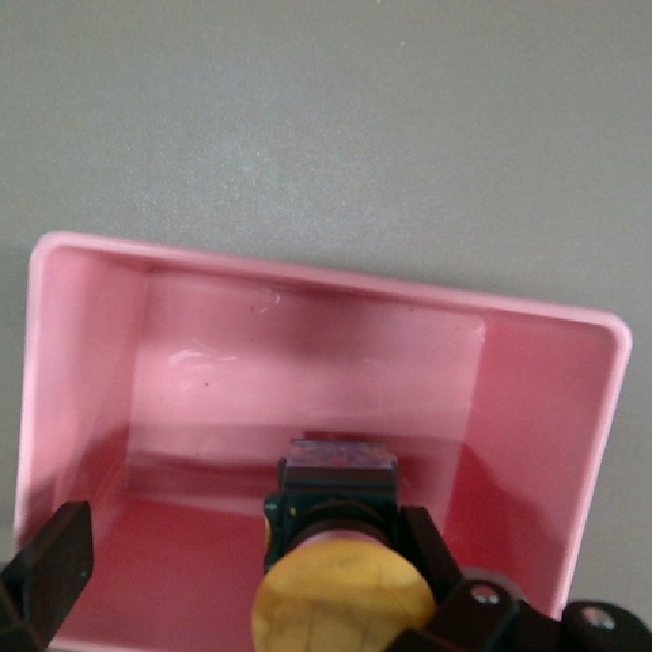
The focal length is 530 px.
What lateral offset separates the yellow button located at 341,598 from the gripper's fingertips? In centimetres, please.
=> right: 2.3cm
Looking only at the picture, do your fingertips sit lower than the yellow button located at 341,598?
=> no
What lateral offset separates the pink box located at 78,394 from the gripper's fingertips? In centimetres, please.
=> left: 4.8cm
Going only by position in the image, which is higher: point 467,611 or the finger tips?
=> the finger tips
